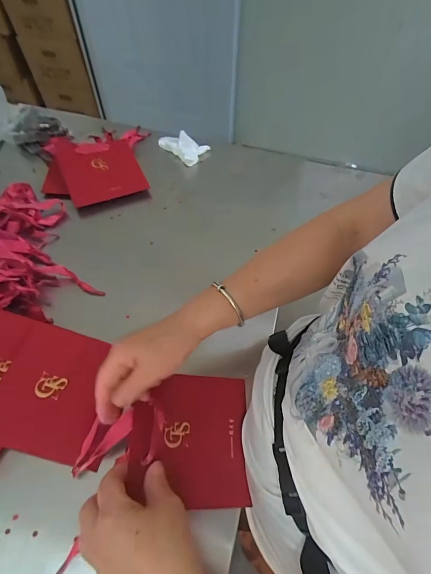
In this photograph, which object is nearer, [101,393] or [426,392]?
[426,392]

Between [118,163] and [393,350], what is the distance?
62.5 centimetres

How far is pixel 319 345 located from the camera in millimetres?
290

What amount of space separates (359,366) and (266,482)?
0.163 m

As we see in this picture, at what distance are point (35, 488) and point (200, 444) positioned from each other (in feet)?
0.596

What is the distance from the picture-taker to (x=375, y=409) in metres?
0.201

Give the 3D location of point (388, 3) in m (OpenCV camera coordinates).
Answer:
(0.183, -0.299, 0.331)

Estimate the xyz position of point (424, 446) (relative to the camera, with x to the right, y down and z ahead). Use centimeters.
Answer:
(10.5, 8.1, 15.9)

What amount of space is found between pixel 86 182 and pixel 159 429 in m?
0.477

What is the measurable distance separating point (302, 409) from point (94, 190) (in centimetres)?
55.6

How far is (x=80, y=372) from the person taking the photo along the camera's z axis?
41.3 cm

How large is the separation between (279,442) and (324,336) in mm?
110

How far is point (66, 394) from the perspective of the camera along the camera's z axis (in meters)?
0.399

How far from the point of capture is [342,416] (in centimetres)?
22.3

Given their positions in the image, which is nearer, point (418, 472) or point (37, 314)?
point (418, 472)

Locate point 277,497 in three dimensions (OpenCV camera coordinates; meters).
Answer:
(0.057, 0.193, 0.298)

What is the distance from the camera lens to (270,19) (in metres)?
0.294

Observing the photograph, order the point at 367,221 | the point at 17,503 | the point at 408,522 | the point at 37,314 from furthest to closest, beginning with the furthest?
the point at 37,314 → the point at 17,503 → the point at 367,221 → the point at 408,522

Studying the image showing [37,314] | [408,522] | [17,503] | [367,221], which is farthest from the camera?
[37,314]

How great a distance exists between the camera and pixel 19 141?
70.6 cm

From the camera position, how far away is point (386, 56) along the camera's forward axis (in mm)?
408

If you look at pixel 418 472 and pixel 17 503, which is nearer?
pixel 418 472

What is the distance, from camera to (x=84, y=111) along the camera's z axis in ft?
7.319
